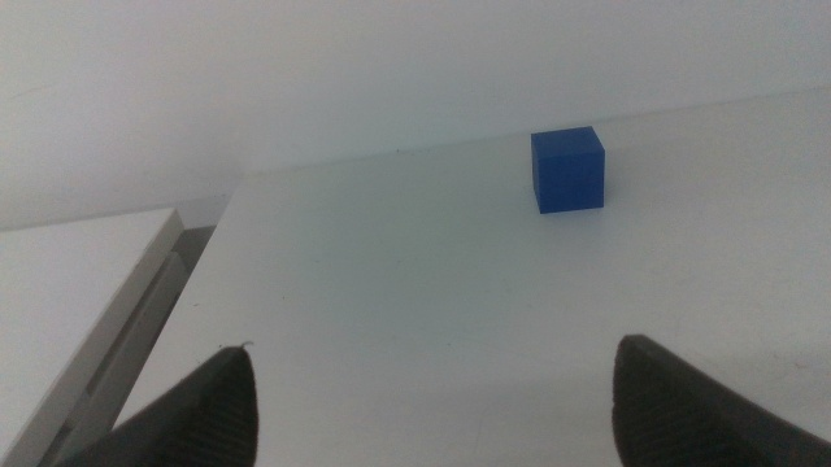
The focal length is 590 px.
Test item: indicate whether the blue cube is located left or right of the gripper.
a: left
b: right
b: right
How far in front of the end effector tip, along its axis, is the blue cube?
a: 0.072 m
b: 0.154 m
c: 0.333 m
c: 0.333 m
